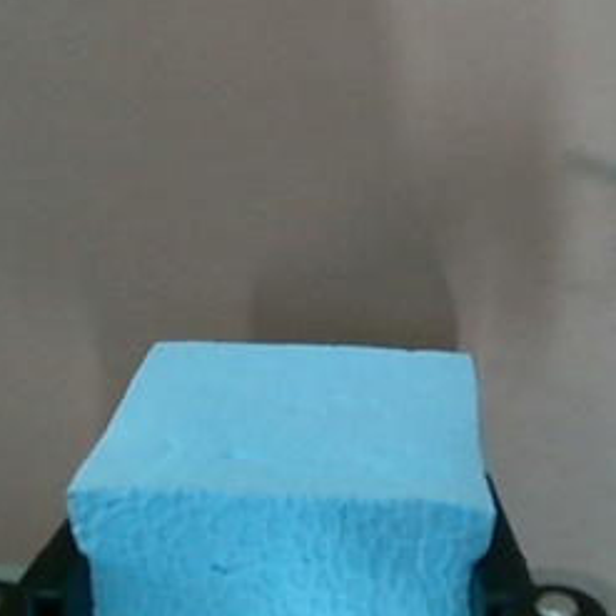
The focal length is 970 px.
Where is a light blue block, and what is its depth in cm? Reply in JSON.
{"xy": [283, 510], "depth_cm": 13.4}
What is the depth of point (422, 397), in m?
0.16
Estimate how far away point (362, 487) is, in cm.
13.7
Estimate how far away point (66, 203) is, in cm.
19.6
